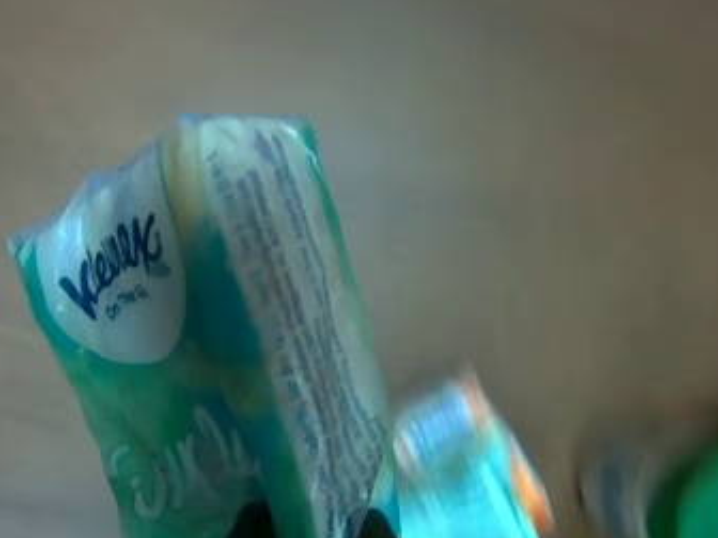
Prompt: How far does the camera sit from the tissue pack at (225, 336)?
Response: approx. 81 millimetres

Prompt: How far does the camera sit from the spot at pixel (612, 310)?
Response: approx. 362 millimetres

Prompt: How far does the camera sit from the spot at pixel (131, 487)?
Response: approx. 98 millimetres

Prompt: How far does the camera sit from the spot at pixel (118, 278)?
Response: approx. 86 millimetres

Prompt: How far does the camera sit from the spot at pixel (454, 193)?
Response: approx. 347 millimetres

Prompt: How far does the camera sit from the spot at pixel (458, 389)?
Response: approx. 320 millimetres

